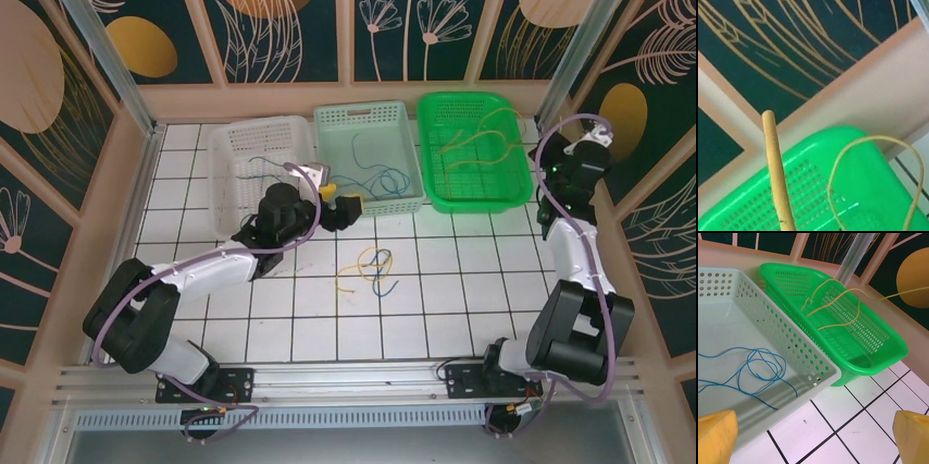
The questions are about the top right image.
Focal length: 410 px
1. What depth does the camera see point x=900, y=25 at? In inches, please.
18.1 in
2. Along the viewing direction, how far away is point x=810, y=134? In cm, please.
44.5 cm
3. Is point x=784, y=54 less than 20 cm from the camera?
no
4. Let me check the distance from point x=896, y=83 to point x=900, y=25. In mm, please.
70 mm
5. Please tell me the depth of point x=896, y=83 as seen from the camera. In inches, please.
19.3 in
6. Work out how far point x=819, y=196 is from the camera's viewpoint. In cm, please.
45.7 cm
